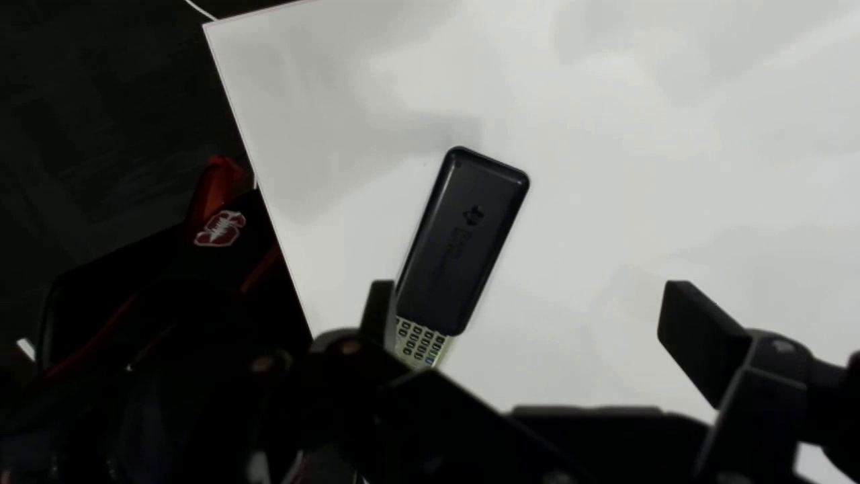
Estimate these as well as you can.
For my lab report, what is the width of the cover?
8.3 cm

